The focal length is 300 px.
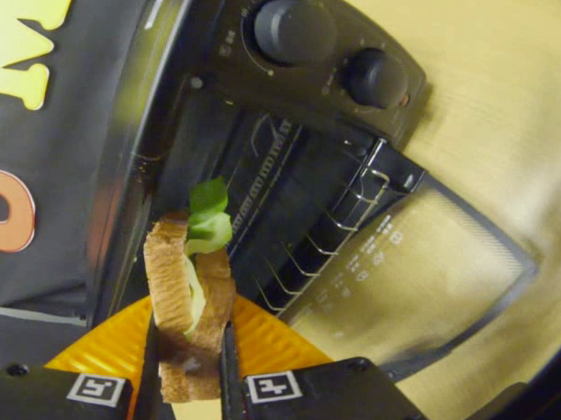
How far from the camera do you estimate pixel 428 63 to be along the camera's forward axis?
0.205m

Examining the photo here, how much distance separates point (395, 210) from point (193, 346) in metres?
0.190

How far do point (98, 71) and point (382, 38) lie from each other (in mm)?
595

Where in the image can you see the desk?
(512,74)

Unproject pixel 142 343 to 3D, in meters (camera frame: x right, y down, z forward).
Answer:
(-0.045, 0.056, 0.090)

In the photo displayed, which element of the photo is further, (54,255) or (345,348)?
(54,255)

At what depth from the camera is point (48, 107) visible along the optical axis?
0.473 m

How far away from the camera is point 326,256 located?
227 mm

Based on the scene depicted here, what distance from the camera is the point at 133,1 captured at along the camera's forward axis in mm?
422

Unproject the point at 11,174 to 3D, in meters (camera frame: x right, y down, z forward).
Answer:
(-0.630, -0.088, 0.501)

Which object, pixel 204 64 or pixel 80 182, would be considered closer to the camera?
pixel 204 64

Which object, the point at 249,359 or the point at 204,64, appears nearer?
the point at 249,359

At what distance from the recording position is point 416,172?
17.6 cm

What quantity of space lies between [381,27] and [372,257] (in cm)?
19.4

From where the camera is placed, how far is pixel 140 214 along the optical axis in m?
0.146

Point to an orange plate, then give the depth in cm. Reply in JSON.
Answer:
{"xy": [269, 345], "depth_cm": 9.9}

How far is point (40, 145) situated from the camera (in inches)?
19.90

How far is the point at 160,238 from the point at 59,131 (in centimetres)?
62.5

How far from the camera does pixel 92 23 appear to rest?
0.415 m
